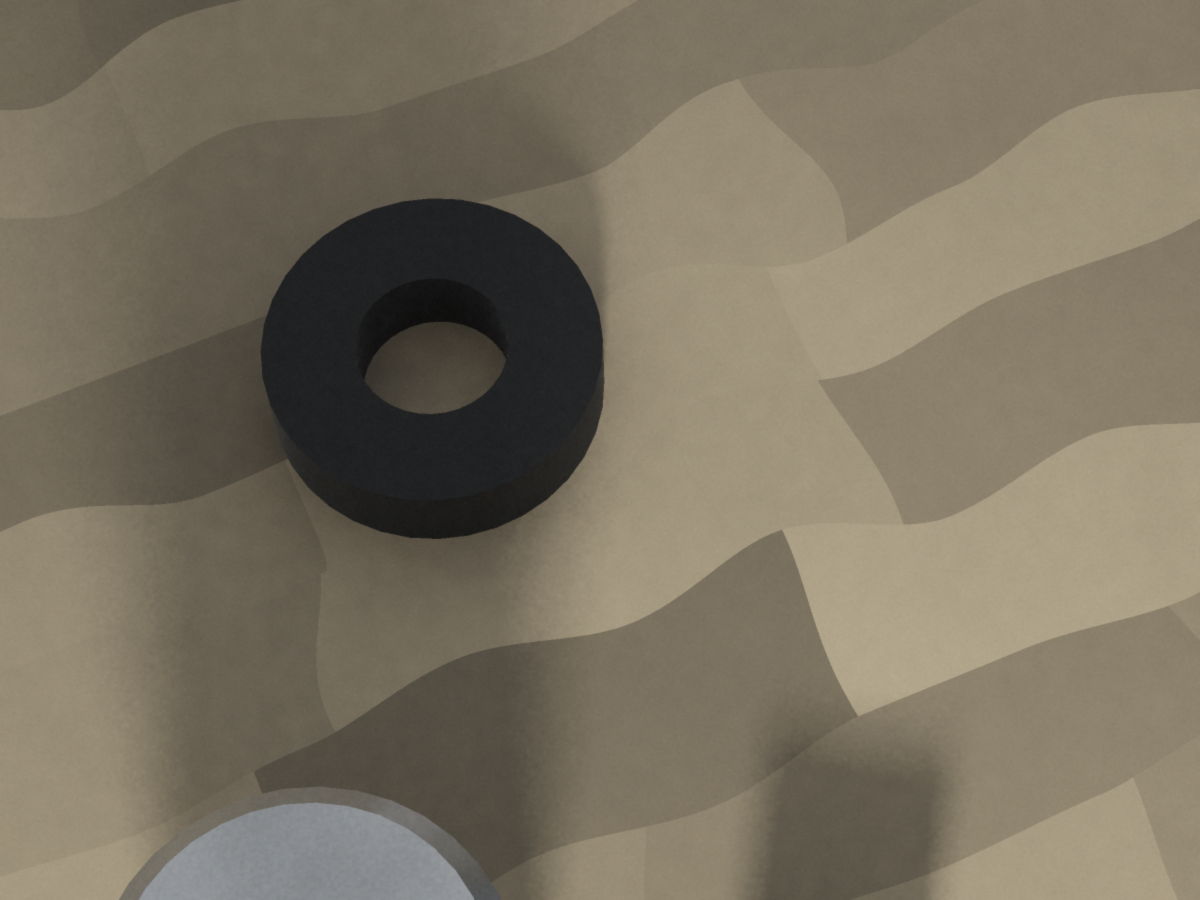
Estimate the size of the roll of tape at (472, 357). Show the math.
Physical span ≈ 7.0 cm
Edge pixels: (272, 411), (600, 324)
Span in the image = √((600 − 272)² + (411 − 324)²) = 339 px
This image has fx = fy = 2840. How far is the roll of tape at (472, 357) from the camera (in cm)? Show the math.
Distance = focal length × physical span / span in the image = 2840 × 7.0 / 339 = 58.6 cm
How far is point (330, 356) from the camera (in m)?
0.591
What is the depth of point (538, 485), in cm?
58.8
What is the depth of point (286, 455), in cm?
60.2
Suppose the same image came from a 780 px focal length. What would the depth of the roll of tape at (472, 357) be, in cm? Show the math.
Distance = focal length × physical span / span in the image = 780 × 7.0 / 339 = 16.1 cm
